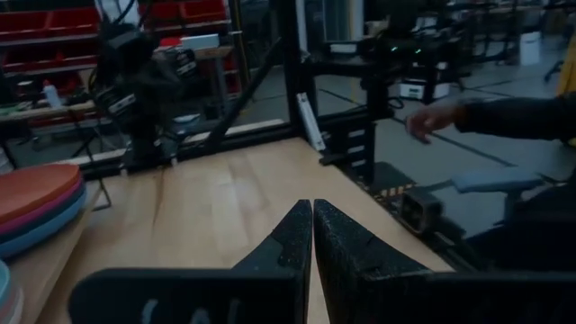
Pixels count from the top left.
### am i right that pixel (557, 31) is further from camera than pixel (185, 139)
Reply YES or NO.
YES.

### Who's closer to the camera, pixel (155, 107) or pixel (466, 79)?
Pixel (155, 107).

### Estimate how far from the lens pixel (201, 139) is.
0.73 m.

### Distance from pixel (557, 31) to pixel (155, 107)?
5.39 m.

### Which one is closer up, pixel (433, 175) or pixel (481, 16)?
Pixel (433, 175).

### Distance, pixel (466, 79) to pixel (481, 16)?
0.84 m.

